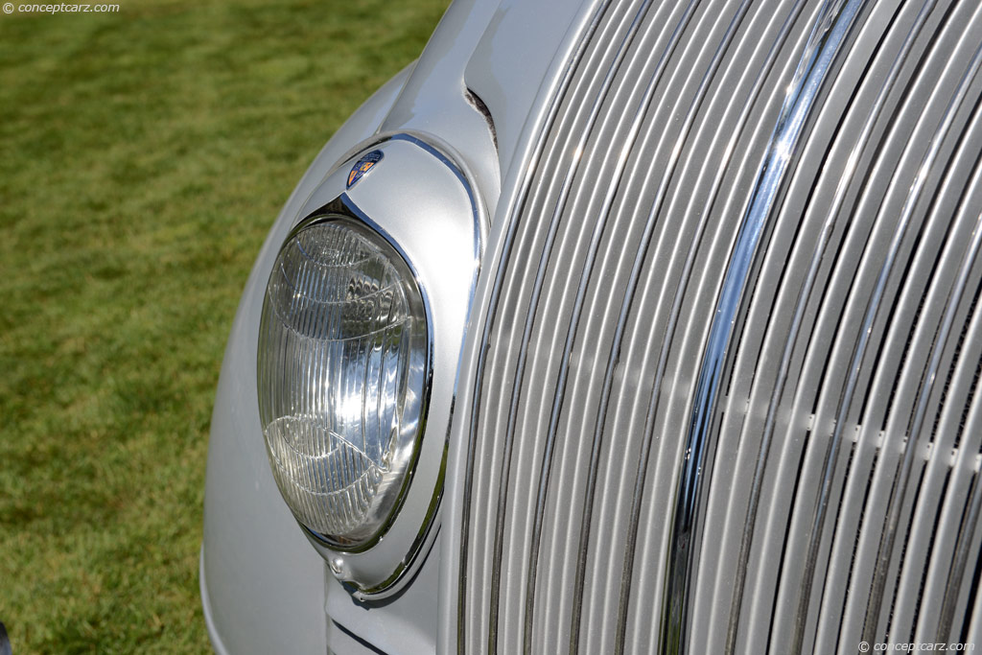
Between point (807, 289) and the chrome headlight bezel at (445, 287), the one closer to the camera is point (807, 289).
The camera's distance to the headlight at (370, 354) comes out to 100.9 centimeters.
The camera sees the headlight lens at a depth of 101.5 centimeters.
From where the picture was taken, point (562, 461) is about 93.4 centimeters away.
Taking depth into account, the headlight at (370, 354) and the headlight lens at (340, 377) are 2.8 centimeters apart.
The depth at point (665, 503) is 88.9 centimeters.
